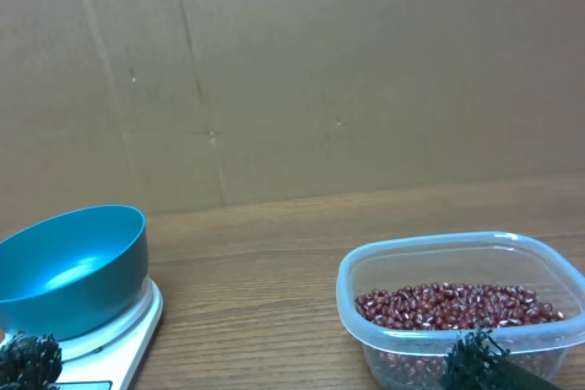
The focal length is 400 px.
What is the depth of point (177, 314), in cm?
41.8
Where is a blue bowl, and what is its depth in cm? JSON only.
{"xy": [88, 253], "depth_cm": 45.5}
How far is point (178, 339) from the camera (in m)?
0.38
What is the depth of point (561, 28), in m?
0.49
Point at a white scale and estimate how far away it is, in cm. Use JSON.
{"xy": [102, 355], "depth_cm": 34.6}
